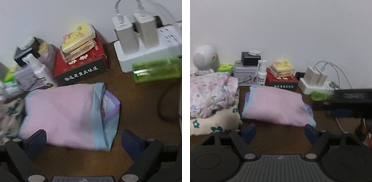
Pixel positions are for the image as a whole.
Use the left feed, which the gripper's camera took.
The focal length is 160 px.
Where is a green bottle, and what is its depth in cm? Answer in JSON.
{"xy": [159, 69], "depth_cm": 22.7}
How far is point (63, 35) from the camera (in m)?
0.326
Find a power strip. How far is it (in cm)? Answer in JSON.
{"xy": [159, 48], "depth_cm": 24.2}
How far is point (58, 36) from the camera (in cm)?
32.7
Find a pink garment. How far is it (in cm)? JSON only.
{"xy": [62, 115], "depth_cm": 24.8}
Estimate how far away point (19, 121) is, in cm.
30.6
